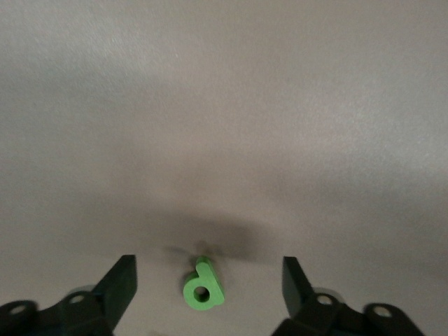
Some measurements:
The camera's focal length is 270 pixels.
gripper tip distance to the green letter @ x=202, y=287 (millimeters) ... 22
